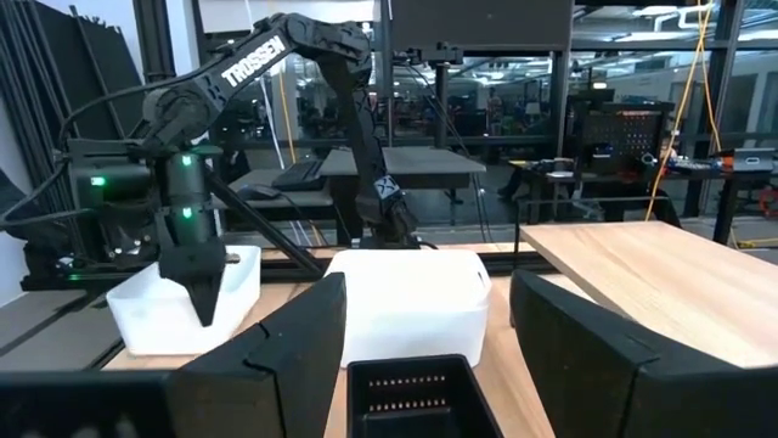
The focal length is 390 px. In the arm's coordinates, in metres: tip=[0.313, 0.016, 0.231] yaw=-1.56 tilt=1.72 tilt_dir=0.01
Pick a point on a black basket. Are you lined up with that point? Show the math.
Black basket: pixel (415, 396)
Spot straight below the gripper: below the image
Error right in the image: about 0.007 m
Error up in the image: about 0.231 m
Image right, in the arm's axes = (cos(yaw), sin(yaw)) = (cos(-1.56), sin(-1.56)) = (0.011, -1.000)
Image up, in the arm's axes = (-sin(yaw), cos(yaw)) = (1.000, 0.011)
Move = error right * image right + error up * image up = 0.007 * (0.011, -1.000) + 0.231 * (1.000, 0.011) = (0.231, -0.004) m
New position = tip + move = (0.313, 0.016) + (0.231, -0.004) = (0.544, 0.012) m
Length of the move = sqrt(0.231^2 + (-0.004)^2) = 0.231 m
Lined up (within 0.02 m)? 0.231 >= 0.02, so no
